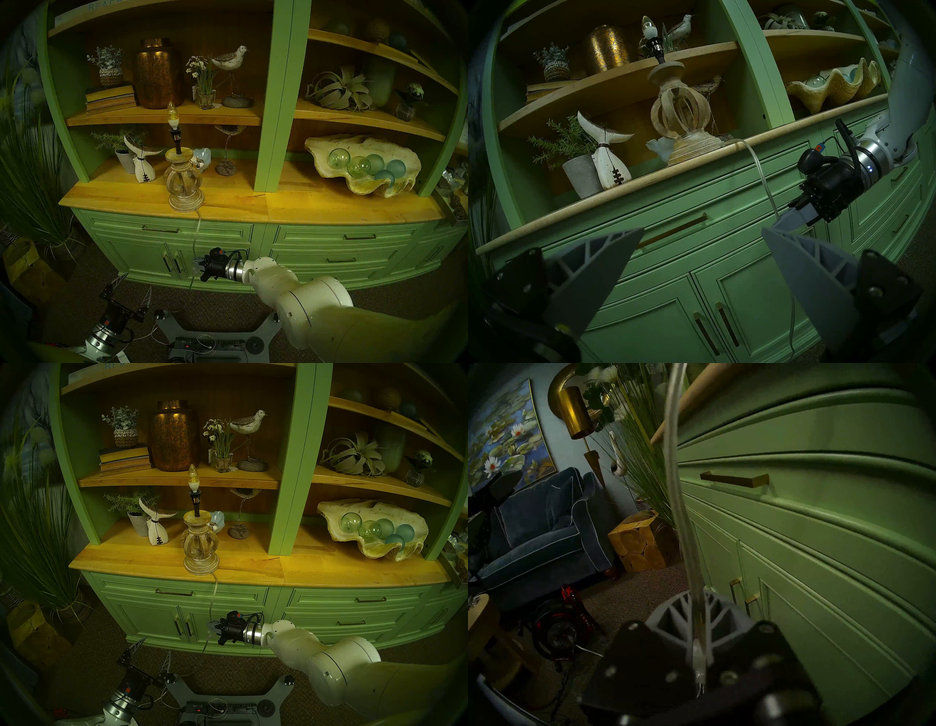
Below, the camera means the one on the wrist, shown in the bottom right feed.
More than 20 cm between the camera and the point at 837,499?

No.

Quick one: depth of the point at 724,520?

33.9 cm.

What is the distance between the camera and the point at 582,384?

138.9 cm.

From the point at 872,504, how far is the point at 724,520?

25.2 cm.

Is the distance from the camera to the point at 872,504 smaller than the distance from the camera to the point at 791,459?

Yes.

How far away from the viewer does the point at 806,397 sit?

10.3 cm.

